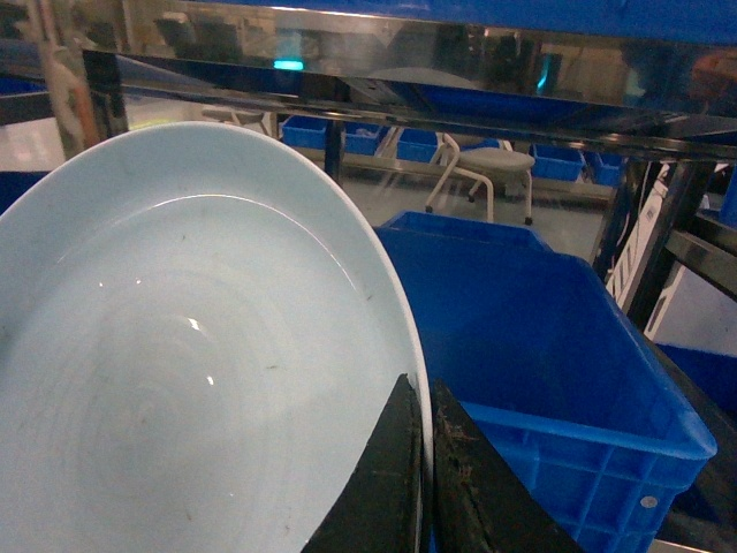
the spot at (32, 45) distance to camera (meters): 0.35
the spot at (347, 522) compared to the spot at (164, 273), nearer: spot at (347, 522)
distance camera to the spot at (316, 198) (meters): 0.11
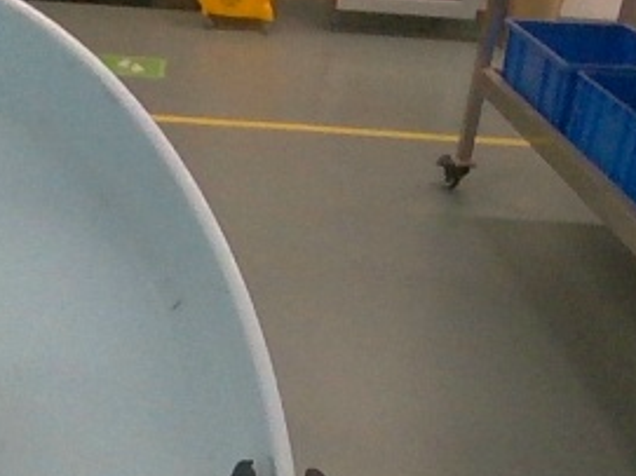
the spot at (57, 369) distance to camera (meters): 0.12
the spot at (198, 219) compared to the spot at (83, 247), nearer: spot at (198, 219)
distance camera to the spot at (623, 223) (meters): 2.02
